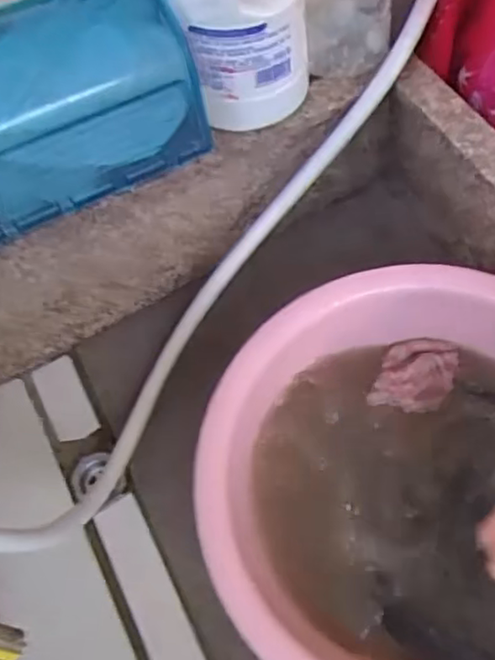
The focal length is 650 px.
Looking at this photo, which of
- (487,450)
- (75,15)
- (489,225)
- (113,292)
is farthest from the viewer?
(113,292)

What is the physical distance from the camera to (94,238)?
23.57 inches

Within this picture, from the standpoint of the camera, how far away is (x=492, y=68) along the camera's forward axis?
623 millimetres

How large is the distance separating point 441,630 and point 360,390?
8.13 inches

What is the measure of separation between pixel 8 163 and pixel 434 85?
37.5cm

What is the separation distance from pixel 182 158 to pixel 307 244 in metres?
0.198

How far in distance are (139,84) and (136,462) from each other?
0.342 metres

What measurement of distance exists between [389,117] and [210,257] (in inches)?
9.14

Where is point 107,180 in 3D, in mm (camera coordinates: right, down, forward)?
(-112, -120, 527)

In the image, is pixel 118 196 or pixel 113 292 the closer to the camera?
pixel 118 196

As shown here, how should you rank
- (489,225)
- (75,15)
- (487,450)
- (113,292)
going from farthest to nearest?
(113,292) > (489,225) > (487,450) > (75,15)

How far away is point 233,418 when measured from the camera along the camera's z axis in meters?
0.549

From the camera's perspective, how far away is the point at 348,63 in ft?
1.945

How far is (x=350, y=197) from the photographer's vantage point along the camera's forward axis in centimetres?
71.6

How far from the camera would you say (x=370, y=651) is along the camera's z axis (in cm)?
47.7

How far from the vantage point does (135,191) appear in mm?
552

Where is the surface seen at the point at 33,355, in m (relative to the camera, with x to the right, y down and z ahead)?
(-0.219, 0.026, 0.678)

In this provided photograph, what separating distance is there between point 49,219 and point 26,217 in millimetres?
18

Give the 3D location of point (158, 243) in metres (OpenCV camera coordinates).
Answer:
(-0.087, -0.085, 0.644)

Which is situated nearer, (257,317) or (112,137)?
(112,137)

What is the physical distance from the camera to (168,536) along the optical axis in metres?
0.611

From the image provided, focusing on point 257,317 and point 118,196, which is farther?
point 257,317

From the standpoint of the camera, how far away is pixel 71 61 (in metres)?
0.474
